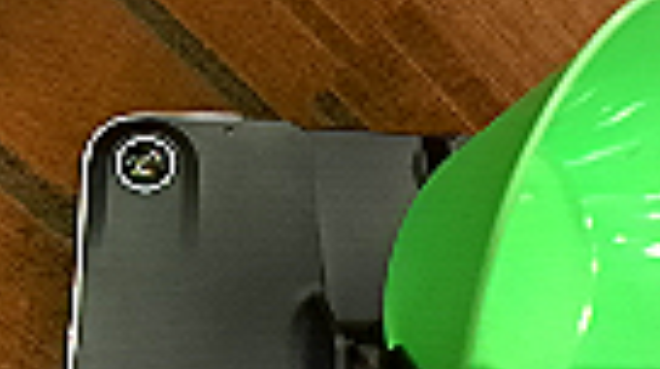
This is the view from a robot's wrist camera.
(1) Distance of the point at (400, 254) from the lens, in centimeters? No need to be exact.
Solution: Roughly 15 cm from the viewpoint.
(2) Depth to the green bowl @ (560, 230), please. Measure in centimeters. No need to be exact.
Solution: Roughly 17 cm.
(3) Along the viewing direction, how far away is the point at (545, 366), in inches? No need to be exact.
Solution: The point at (545, 366) sits about 7 in away.
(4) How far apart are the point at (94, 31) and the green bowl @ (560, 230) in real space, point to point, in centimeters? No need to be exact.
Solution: Roughly 74 cm in a straight line.
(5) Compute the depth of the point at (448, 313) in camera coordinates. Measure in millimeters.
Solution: I'd say 116 mm.
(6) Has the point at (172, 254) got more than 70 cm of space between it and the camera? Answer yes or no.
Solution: no
